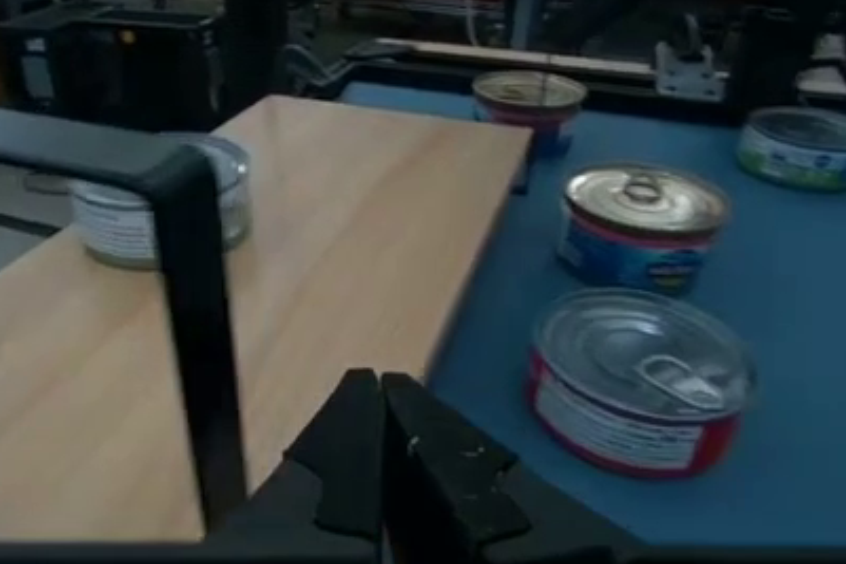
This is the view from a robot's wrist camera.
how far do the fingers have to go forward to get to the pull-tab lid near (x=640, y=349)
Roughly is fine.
16 centimeters

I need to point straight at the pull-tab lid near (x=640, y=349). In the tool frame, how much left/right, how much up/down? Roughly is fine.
right: 12 centimeters, then down: 6 centimeters

